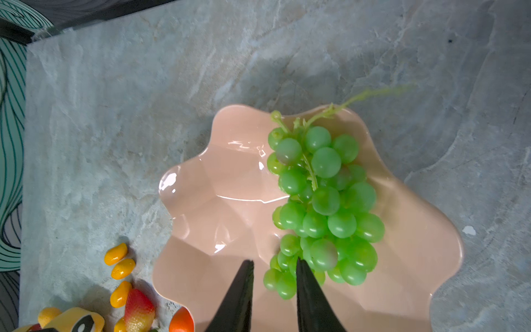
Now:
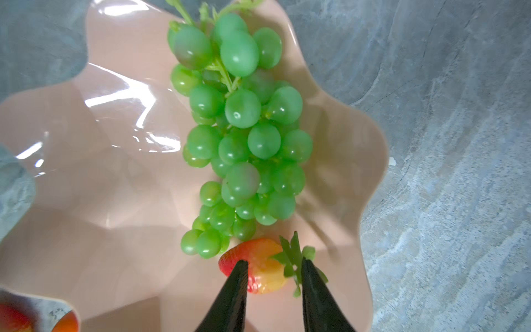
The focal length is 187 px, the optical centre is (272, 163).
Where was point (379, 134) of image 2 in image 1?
[454, 231]
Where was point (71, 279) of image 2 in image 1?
[190, 290]
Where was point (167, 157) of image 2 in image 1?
[251, 205]
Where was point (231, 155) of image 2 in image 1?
[313, 230]
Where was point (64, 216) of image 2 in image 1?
[187, 245]
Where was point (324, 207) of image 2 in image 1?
[394, 277]
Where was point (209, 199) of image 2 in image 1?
[287, 250]
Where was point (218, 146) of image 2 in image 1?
[302, 221]
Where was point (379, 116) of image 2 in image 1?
[455, 183]
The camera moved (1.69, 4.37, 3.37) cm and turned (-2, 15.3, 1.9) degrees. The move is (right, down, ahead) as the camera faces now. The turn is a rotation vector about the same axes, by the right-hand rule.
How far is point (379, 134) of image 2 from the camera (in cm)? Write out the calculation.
Same point in image 1: (454, 231)
Lens distortion: small
With the camera's turn undone = (454, 231) rotated by (2, -15.3, -1.9) degrees = (376, 208)
Shift in y = 208 - 134 = 74 px
Pixels from centre = 208 - 163 = 45 px
Depth = (focal length * move down - pixels from centre * move ahead) / shift = (187 * 4.37 - 45 * 3.37) / 74 = (817.19 - 151.65) / 74 = 665.54 / 74 = 9.0 cm
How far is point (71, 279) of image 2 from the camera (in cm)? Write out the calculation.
Same point in image 1: (190, 290)
Lens distortion: small, but non-square pixels can throw off triangulation
Depth ~ 13.9 cm
